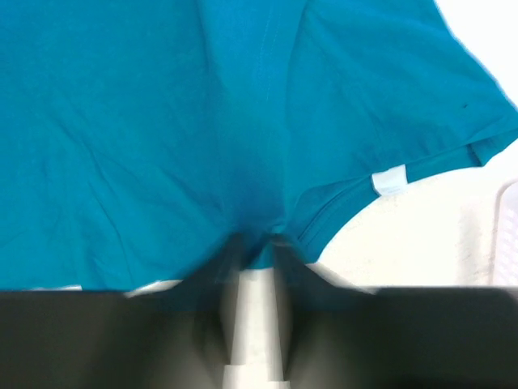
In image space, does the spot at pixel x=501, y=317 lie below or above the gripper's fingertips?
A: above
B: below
B

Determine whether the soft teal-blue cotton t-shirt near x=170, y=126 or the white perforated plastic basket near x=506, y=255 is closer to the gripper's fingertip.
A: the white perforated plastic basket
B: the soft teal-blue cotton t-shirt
B

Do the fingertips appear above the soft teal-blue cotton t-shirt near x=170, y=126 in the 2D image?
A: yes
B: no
B

